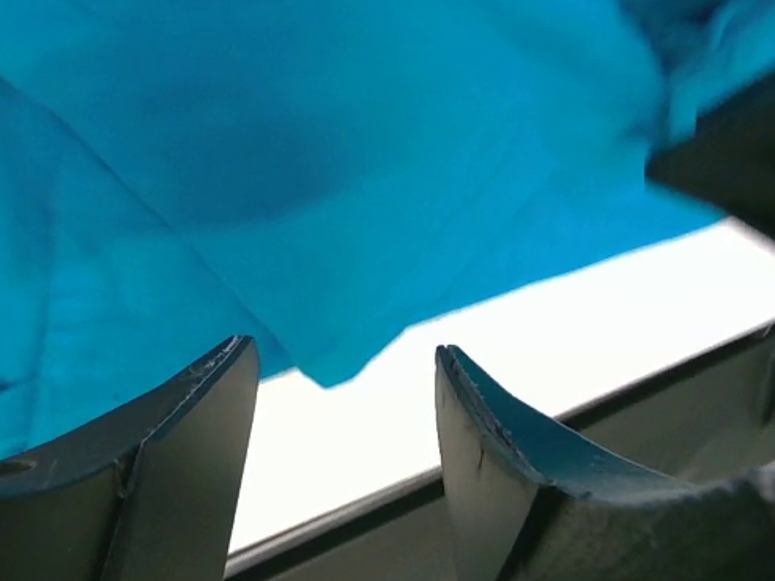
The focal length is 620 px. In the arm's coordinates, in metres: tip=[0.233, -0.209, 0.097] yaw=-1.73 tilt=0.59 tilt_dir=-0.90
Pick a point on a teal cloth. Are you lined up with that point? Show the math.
Teal cloth: at (259, 106)
Spot straight below the gripper: (259, 242)
Gap right in the picture: about 0.003 m
Gap up in the picture: about 0.046 m
Picture right, in the arm's axes = (cos(yaw), sin(yaw)) = (cos(-1.73), sin(-1.73)) = (-0.159, -0.987)
Picture up, in the arm's axes = (-sin(yaw), cos(yaw)) = (0.987, -0.159)
Move = gap right * picture right + gap up * picture up = 0.003 * (-0.159, -0.987) + 0.046 * (0.987, -0.159) = (0.045, -0.010) m
Target = tip + move = (0.233, -0.209) + (0.045, -0.010) = (0.278, -0.219) m
Distance to move = sqrt(0.045^2 + (-0.010)^2) = 0.046 m
Lined up (within 0.02 m)? 0.046 >= 0.02, so no
